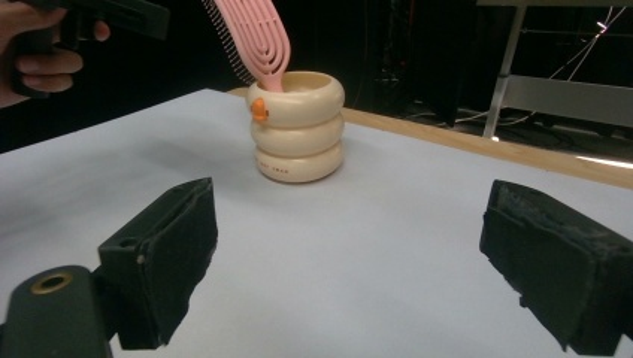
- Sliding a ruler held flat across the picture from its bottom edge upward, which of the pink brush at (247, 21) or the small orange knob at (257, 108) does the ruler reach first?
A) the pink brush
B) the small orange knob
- B
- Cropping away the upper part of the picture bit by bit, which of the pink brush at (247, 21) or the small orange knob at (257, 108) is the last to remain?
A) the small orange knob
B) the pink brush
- A
